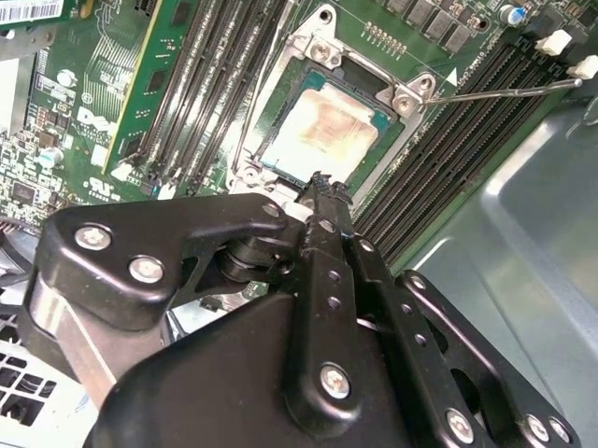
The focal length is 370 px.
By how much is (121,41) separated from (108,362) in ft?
0.512

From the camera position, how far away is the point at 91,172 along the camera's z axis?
202 millimetres

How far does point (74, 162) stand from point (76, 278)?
0.537ft

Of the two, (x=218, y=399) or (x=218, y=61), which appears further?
(x=218, y=61)

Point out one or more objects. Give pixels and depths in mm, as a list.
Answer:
- thin locking lever (505, 91): 170 mm
- cpu (322, 131): 179 mm

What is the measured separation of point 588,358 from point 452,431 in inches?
3.70

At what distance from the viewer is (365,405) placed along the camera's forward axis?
6.9 cm

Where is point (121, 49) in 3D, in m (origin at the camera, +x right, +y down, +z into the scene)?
(-0.080, -0.079, 0.167)

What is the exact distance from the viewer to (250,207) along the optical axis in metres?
0.109

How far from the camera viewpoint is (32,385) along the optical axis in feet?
0.730

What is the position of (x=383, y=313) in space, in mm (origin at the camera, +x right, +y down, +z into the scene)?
(22, 23, 93)

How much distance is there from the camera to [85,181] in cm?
20.5

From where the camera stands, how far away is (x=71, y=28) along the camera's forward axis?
0.162 metres

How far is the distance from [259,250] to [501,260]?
0.126 meters

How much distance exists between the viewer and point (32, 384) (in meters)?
0.223

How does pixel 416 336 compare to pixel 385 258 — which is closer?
pixel 416 336

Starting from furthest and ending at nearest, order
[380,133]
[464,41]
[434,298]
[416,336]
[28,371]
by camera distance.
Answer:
[28,371] > [380,133] > [464,41] > [434,298] > [416,336]

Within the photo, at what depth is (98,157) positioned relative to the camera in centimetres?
19.7
